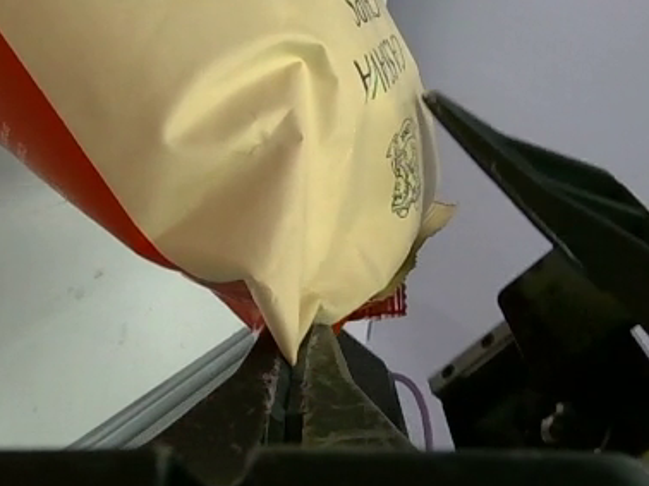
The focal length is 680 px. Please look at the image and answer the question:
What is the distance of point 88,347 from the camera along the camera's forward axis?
1.283 ft

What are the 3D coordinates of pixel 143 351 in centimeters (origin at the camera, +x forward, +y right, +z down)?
(43.8, -11.8, 7.1)

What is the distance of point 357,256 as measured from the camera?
6.12 inches

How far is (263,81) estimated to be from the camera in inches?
5.11

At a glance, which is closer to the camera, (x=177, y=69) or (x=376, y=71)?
(x=177, y=69)

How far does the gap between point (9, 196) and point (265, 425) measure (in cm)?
26.8

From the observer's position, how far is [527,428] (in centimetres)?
22.2

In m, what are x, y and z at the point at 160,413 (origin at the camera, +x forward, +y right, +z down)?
(0.470, -0.115, 0.119)

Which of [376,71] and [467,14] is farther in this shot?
[467,14]

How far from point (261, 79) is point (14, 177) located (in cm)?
22.5

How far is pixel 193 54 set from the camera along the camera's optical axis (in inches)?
4.77

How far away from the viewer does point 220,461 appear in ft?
0.241

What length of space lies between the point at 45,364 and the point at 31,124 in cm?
27.2

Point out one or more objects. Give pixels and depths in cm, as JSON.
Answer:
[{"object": "chip bag", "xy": [136, 33], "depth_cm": 11.9}]

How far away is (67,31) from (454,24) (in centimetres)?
55.3

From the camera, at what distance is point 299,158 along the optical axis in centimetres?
13.0

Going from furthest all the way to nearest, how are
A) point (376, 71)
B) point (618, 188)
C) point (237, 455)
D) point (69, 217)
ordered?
point (69, 217) > point (618, 188) > point (376, 71) > point (237, 455)

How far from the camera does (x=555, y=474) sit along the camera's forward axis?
0.110 feet
